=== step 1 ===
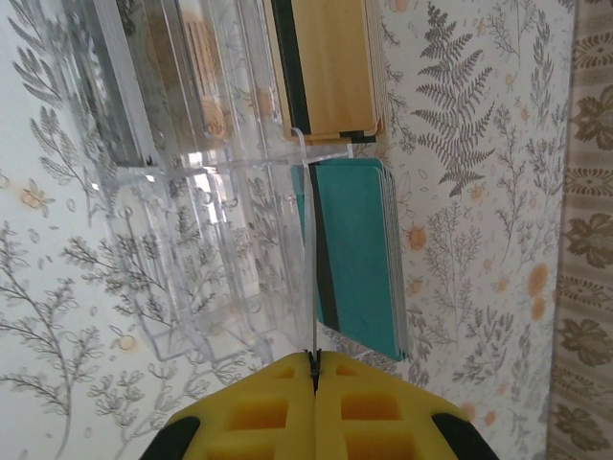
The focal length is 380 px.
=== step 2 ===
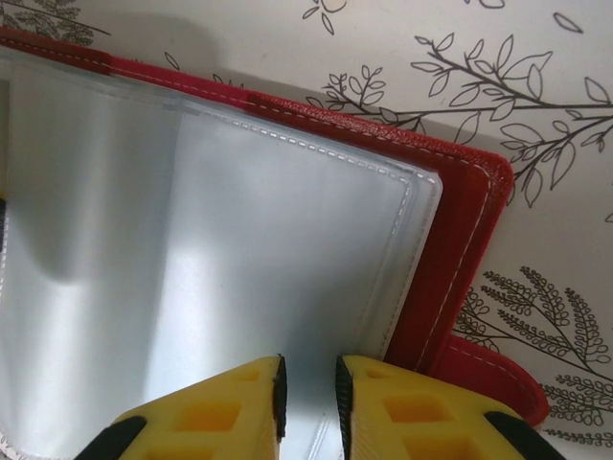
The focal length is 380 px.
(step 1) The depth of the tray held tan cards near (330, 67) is 14.1 cm.
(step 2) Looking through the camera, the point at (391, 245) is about 8.2 cm away.
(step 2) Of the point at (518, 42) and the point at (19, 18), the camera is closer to the point at (518, 42).
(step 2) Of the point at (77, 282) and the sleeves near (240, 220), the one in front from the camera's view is the sleeves near (240, 220).
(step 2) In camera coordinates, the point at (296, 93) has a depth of 8.6 cm.
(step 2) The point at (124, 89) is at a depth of 9.6 cm.
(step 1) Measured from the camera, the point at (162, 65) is 20.4 cm away.
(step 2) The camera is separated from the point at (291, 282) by 9.1 cm.
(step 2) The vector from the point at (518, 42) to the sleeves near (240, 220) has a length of 6.9 cm.
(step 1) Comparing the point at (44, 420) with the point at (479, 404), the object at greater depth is the point at (479, 404).
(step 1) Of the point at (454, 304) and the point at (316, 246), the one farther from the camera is the point at (454, 304).
